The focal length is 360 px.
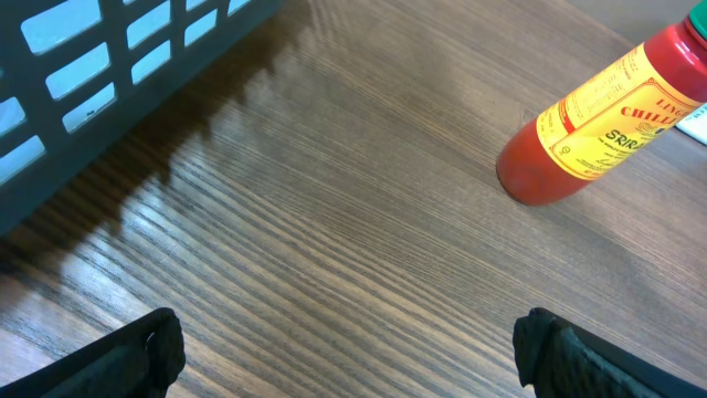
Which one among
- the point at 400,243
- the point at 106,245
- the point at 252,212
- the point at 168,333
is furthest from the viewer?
the point at 400,243

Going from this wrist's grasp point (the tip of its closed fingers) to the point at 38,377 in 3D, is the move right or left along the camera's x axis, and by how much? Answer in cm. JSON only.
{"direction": "left", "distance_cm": 5.2}

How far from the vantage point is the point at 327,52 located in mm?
292

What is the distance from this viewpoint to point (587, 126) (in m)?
0.220

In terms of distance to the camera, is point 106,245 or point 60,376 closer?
point 60,376

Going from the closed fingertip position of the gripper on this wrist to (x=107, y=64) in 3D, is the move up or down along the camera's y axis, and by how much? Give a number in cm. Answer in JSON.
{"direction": "up", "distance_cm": 9.0}

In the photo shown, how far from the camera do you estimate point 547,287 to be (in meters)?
0.253

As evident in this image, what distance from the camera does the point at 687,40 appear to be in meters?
0.177

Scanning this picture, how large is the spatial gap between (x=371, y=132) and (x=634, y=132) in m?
0.163

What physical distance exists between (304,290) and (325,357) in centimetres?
3.6

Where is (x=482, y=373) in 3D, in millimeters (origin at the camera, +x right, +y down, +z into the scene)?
(74, 101, 208)

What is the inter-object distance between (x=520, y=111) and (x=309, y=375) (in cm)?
29.9

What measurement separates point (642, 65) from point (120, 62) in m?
0.257

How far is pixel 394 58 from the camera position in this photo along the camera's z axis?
31.7 centimetres

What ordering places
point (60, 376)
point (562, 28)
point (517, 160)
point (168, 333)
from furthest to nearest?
point (562, 28) > point (517, 160) > point (168, 333) > point (60, 376)

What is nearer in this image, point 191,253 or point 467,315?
point 191,253

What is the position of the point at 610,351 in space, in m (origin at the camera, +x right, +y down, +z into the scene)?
(0.049, 0.029, 0.068)

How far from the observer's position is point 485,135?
30.8 cm

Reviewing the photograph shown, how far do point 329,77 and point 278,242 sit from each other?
142 mm

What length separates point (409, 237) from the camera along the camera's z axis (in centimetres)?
23.5

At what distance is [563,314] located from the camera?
9.70 inches

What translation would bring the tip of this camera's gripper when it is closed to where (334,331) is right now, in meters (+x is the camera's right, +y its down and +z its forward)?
(-0.010, 0.036, 0.096)

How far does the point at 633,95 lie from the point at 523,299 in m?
0.139

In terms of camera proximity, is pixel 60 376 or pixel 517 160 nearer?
pixel 60 376

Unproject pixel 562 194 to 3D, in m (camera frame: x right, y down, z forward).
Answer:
(0.153, -0.005, 0.262)

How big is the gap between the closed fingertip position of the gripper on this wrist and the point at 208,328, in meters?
0.109

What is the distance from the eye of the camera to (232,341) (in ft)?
0.571
